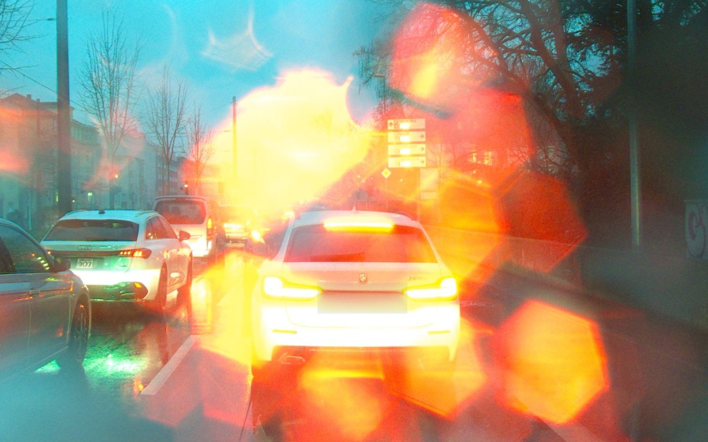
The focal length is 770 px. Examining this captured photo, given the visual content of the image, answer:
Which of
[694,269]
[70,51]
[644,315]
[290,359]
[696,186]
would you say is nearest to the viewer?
[290,359]

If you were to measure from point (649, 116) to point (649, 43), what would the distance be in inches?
49.9

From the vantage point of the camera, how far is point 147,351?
10455 millimetres

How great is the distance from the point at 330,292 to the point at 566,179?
49.4ft

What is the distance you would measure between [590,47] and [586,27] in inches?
23.1

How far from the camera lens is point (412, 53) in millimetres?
31074

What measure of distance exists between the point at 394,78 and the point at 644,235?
18.2 meters

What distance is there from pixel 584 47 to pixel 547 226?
16.7 feet

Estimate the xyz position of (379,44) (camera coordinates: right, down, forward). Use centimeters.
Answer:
(97, -637, 2910)

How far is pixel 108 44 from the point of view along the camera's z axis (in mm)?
23484

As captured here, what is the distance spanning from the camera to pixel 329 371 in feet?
19.9

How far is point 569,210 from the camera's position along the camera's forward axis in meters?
18.6

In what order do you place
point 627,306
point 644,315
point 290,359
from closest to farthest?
point 290,359 < point 644,315 < point 627,306

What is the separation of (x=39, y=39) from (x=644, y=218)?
36.2 ft

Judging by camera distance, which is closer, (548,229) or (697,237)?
(697,237)

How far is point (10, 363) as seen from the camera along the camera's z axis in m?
5.20

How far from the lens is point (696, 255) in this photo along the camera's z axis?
454 inches

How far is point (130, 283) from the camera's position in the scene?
33.8ft

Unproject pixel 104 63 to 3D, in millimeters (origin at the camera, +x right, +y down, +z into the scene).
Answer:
(-7782, -4688, 23578)

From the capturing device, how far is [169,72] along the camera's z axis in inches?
1332

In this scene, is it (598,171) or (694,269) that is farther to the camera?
(598,171)

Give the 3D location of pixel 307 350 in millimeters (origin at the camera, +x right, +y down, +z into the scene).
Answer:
(-367, 973, 6037)

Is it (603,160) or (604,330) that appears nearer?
(604,330)
